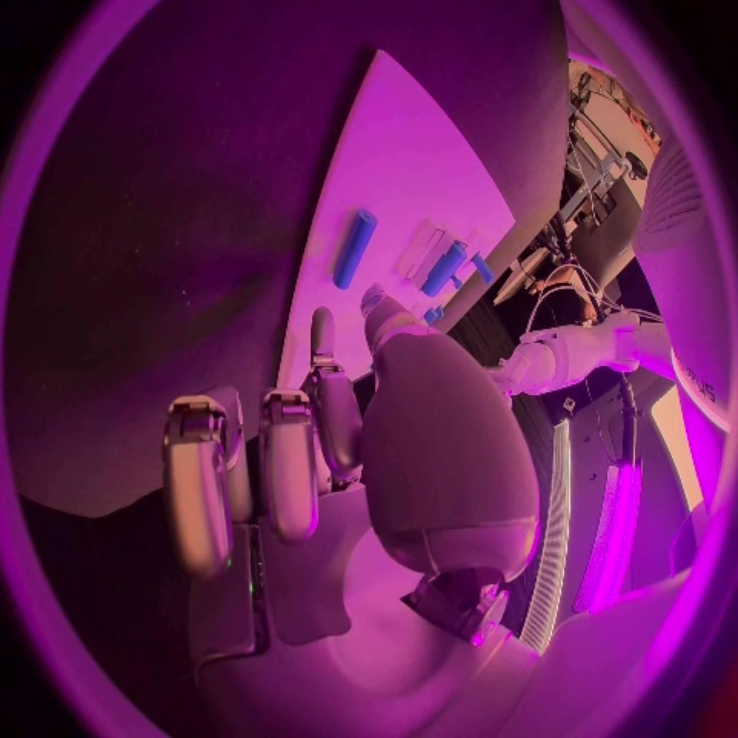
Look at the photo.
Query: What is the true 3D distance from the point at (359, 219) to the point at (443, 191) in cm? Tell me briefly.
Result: Somewhere around 8.9 centimetres.
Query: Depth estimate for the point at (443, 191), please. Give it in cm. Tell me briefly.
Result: Roughly 14.3 centimetres from the viewpoint.
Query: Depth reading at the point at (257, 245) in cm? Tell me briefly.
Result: Depth: 10.3 centimetres.
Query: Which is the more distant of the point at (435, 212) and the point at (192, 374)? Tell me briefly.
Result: I'd go with the point at (435, 212).
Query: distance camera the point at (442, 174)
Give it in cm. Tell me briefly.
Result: It's roughly 12.8 centimetres from the lens.
